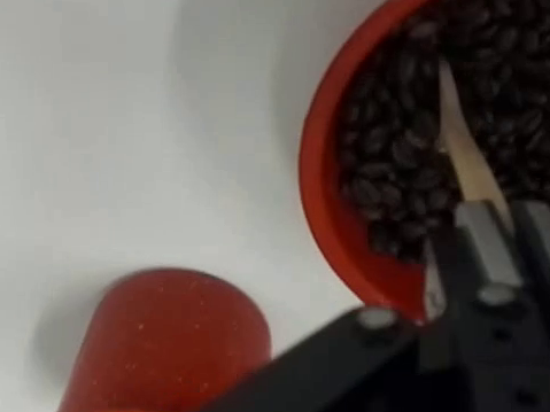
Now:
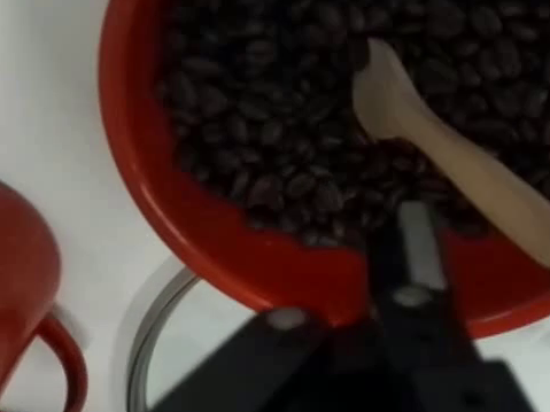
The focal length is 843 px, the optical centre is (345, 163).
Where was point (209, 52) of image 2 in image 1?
[383, 146]
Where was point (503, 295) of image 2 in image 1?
out of view
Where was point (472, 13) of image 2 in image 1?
out of view
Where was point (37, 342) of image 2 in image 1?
hidden
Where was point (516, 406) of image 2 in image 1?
on the gripper
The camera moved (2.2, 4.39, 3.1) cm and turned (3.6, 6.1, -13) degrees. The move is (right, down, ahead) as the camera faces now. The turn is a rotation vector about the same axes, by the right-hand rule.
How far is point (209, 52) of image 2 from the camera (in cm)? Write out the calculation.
Same point in image 1: (383, 146)
Lens distortion: small
With the camera's turn undone = (383, 146) rotated by (-3.6, -6.1, 13) degrees = (291, 197)
Disparity in y = 197 - 52 = 145 px
Pixels from centre = 197 - 163 = 34 px
Depth = (focal length · move down - pixels from centre · move ahead) / disparity = (843 · 4.39 - 34 · 3.1) / 145 = (3700.77 - 105.4) / 145 = 3595.37 / 145 = 24.8 cm
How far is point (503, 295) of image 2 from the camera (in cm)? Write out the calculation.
Same point in image 1: out of view, so can't triangulate
Estimated depth ≈ 26.5 cm
